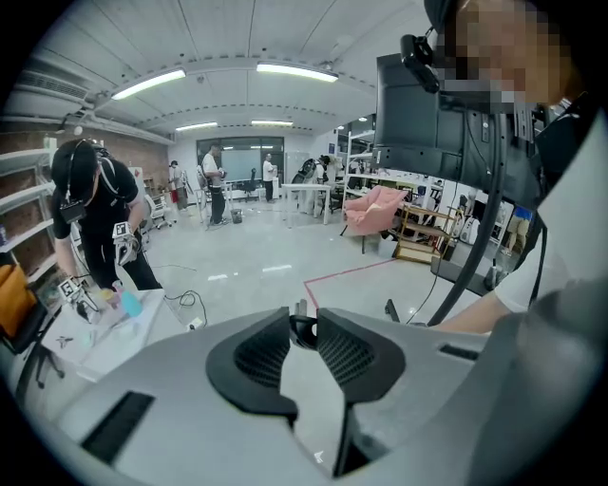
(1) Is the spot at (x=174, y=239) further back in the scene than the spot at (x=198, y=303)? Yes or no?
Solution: Yes.
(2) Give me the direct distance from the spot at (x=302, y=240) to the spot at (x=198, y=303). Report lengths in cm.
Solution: 158.2 centimeters.
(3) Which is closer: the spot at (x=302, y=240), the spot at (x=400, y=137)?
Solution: The spot at (x=400, y=137).
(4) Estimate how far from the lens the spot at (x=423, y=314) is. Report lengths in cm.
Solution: 92.7 centimeters.
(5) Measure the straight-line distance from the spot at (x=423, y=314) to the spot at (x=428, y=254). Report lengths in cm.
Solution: 96.8 centimeters.
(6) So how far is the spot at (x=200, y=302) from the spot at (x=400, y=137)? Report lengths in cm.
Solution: 174.8 centimeters.
